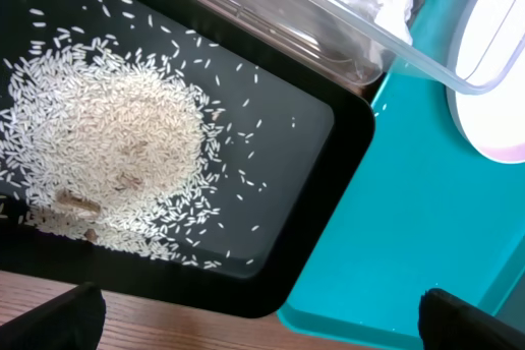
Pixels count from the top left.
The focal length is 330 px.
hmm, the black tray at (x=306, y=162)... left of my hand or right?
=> right
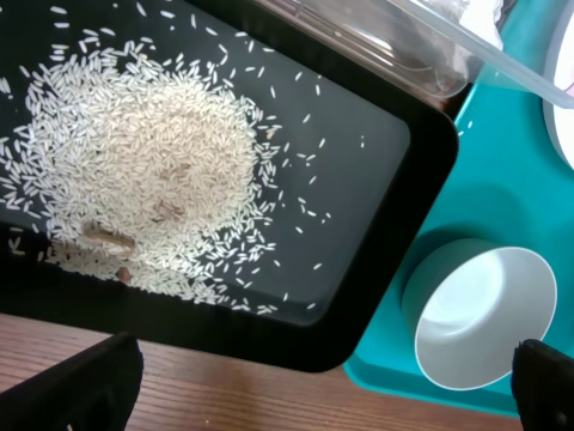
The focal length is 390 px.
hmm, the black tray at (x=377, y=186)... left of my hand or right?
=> right
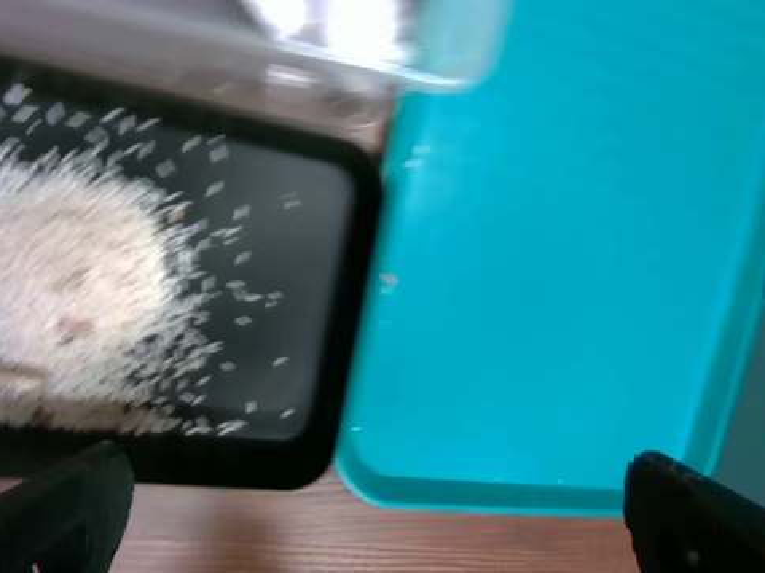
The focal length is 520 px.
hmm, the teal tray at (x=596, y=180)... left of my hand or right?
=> right
